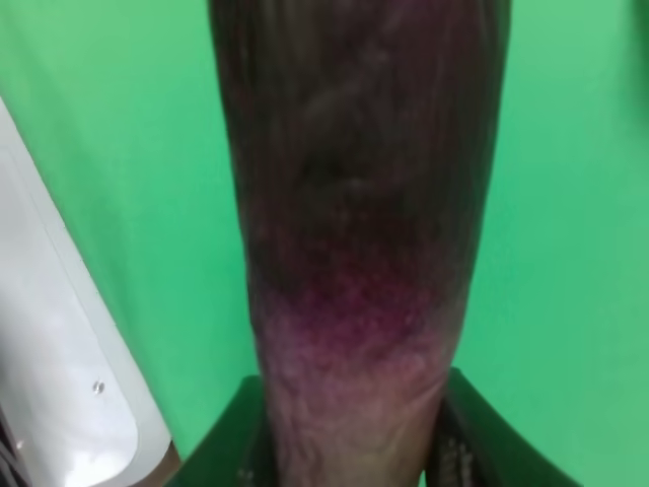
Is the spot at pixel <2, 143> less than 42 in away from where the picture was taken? Yes.
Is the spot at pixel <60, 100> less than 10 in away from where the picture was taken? No.
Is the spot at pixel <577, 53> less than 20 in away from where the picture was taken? Yes.
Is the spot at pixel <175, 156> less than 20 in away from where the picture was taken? Yes.
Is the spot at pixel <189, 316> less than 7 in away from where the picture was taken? No.
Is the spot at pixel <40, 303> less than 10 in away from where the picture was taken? No.
